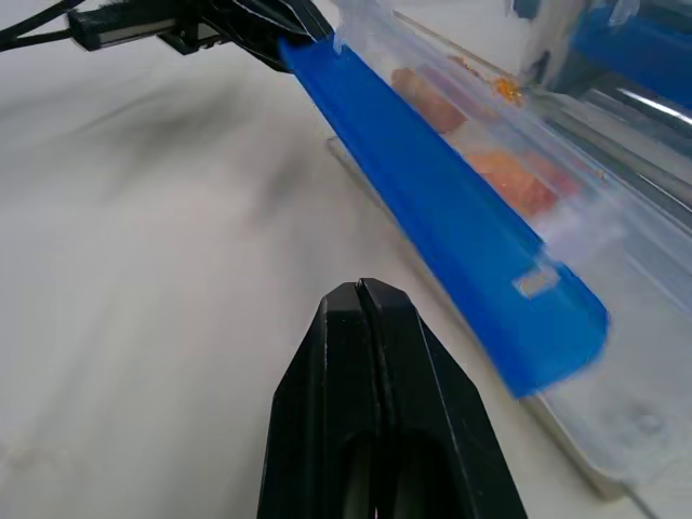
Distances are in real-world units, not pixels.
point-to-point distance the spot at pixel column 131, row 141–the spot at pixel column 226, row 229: 11.0 cm.
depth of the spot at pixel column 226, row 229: 21.9 cm.
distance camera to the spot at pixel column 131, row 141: 27.1 cm.
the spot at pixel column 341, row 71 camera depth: 16.9 cm.
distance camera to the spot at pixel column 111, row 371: 16.3 cm.
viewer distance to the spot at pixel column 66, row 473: 13.8 cm.
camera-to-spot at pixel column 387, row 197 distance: 13.5 cm.
